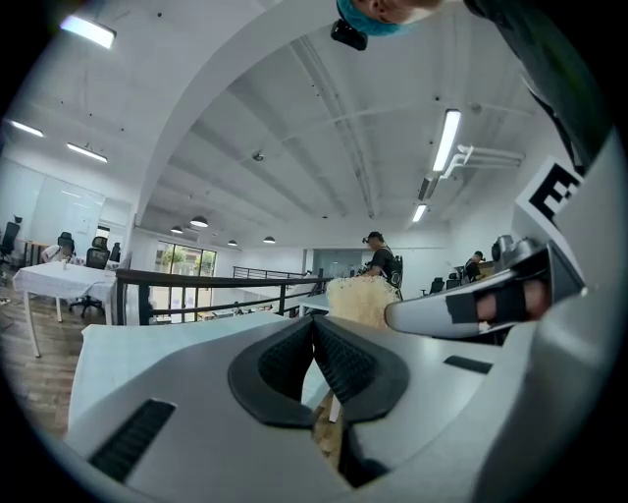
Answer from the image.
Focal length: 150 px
> Out of the spot at <405, 151> and the spot at <300, 172>, which one is the farther away?
the spot at <300, 172>
> How far is the spot at <232, 199> beyond the spot at <344, 326> as seen from the camera?
4.57m, approximately.
> Verify: the spot at <207, 328> has smaller depth from the camera than the spot at <298, 205>.
yes
> What is the distance between the camera and the spot at <316, 227>?
Close to 6.34m.
> The spot at <344, 326> is how far from the spot at <232, 199>?
Looks like 5.63m.
